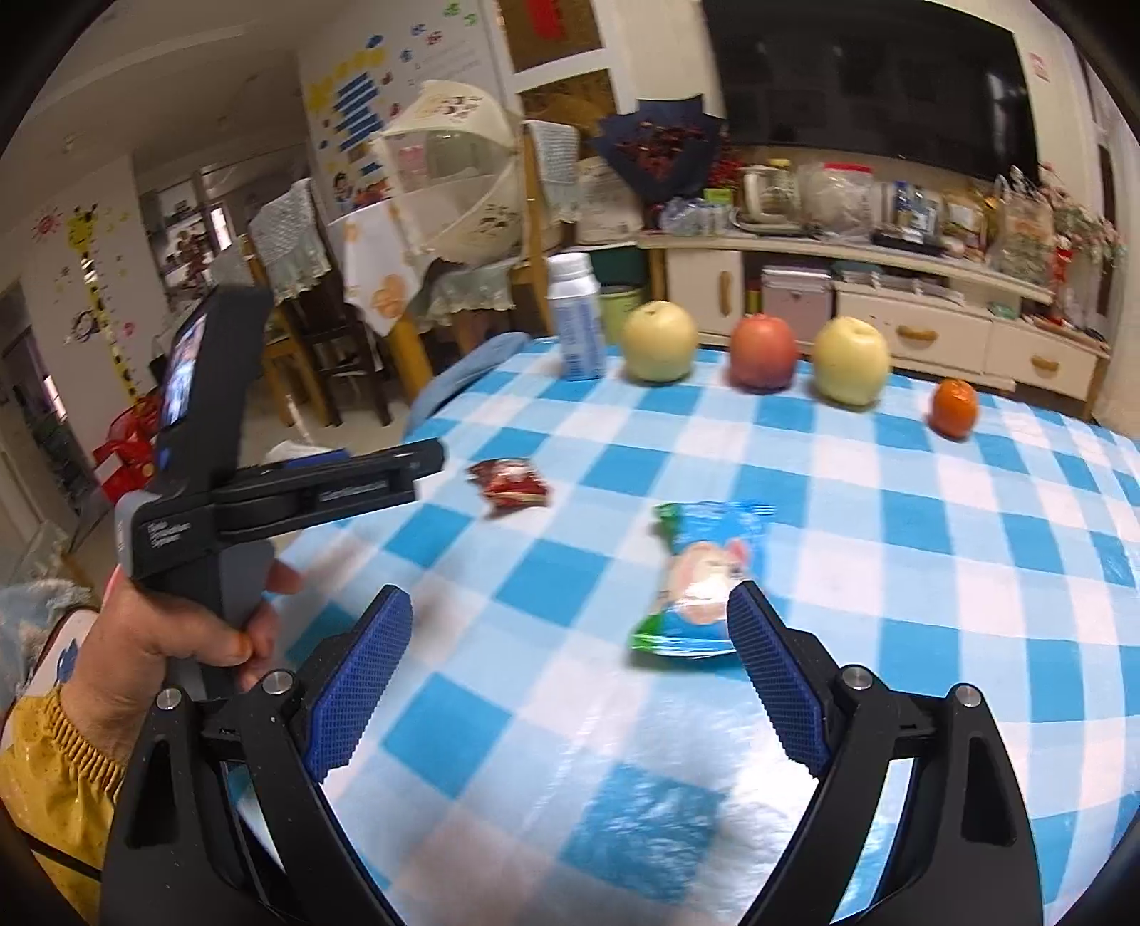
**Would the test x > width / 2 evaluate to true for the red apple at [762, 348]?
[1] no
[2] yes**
[2] yes

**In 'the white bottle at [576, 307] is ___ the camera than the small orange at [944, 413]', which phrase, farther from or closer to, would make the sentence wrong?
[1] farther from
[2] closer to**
[2] closer to

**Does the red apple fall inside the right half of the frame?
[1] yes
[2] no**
[1] yes

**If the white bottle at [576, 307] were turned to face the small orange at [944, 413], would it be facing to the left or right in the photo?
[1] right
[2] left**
[1] right

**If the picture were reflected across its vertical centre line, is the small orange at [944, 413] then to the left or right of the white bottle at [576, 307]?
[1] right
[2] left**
[2] left

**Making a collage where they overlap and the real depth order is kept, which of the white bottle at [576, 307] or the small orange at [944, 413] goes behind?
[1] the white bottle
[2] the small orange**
[1] the white bottle

